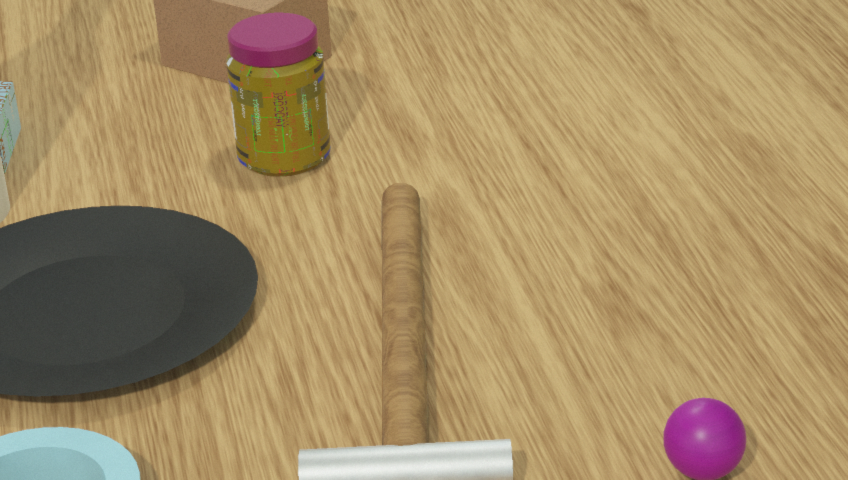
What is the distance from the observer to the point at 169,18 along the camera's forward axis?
4.615 feet

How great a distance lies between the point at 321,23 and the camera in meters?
1.412

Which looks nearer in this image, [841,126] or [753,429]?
[753,429]

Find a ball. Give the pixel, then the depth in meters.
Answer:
(704, 439), 0.940 meters

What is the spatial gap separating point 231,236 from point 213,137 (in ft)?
0.557

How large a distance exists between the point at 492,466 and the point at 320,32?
55.1 centimetres

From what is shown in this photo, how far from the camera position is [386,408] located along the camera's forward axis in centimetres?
99.9

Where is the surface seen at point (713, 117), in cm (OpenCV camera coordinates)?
(20.6, -8.7, 131.8)

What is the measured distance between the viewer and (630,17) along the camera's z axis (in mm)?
1472

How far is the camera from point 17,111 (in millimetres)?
1345

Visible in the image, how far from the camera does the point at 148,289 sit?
1.147m

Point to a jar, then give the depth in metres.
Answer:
(278, 94), 1.234 metres

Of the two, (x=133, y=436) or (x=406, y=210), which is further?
(x=406, y=210)

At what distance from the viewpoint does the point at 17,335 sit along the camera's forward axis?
1109mm

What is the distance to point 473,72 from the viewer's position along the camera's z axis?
1399 millimetres

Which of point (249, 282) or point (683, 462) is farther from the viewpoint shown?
point (249, 282)

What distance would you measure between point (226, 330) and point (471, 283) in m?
0.159

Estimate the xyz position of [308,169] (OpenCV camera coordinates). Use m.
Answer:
(-0.080, -0.049, 1.274)

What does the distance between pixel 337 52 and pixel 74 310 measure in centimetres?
39.3
